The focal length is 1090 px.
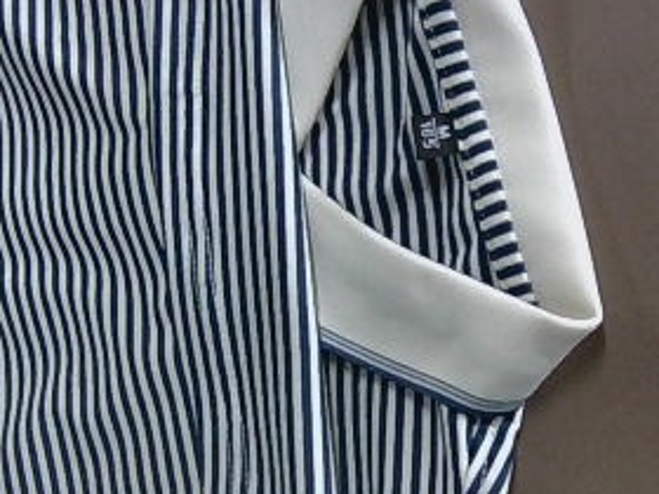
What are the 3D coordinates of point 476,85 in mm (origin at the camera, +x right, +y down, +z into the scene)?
(46, -51, 343)

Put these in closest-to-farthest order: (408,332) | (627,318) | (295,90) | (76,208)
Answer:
(627,318) < (408,332) < (295,90) < (76,208)

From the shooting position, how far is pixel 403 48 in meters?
0.368

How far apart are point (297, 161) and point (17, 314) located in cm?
13.5

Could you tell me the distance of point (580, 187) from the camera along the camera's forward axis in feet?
1.097

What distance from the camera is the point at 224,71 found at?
38.3 cm

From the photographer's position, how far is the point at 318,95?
373mm

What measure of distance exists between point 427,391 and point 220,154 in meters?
0.110

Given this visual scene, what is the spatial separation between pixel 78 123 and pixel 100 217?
0.037 m

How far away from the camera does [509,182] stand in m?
0.336

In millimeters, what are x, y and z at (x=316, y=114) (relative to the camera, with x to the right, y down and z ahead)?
(-4, -44, 374)

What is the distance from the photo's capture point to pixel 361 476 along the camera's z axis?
0.358 m

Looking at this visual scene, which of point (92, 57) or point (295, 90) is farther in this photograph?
point (92, 57)

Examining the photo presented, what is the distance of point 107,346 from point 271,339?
74 mm

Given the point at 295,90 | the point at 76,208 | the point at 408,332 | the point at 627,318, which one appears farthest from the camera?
the point at 76,208

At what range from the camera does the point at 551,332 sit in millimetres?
321

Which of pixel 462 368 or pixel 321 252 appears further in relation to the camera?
pixel 321 252

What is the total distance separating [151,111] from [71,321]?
8.5 cm

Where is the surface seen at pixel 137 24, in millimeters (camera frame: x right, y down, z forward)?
(-69, -80, 415)

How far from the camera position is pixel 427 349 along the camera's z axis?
34.5cm

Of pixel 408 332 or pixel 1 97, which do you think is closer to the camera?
pixel 408 332

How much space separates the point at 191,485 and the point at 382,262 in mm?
107

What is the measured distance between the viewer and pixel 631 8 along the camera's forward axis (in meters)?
0.333
